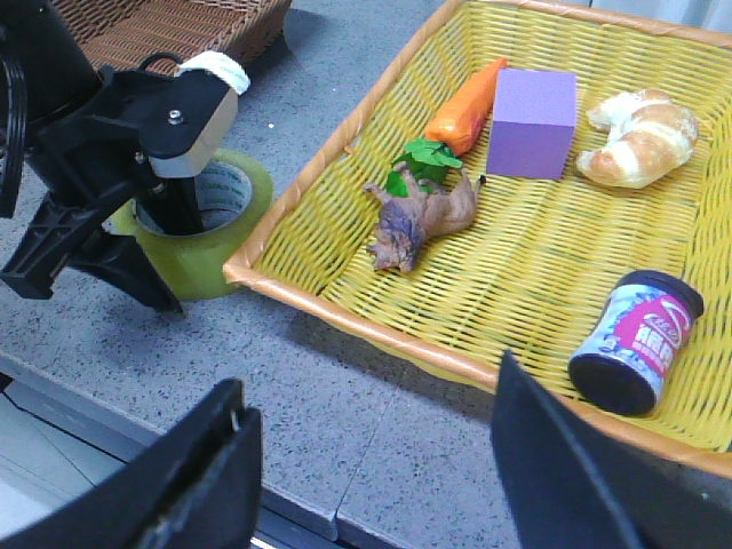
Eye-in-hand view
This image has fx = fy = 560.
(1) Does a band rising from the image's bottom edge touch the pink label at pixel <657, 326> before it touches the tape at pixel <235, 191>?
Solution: Yes
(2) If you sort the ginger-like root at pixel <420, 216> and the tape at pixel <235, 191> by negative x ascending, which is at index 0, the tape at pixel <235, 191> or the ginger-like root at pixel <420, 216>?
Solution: The ginger-like root
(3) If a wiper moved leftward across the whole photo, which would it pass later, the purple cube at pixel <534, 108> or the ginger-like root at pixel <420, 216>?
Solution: The ginger-like root
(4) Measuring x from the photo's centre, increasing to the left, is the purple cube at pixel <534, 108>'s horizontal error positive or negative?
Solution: Negative
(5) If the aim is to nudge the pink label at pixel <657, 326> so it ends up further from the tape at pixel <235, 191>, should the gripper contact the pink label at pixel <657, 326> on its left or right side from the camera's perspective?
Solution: Left
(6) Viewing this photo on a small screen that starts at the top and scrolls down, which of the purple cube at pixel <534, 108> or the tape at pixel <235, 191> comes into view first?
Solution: The purple cube
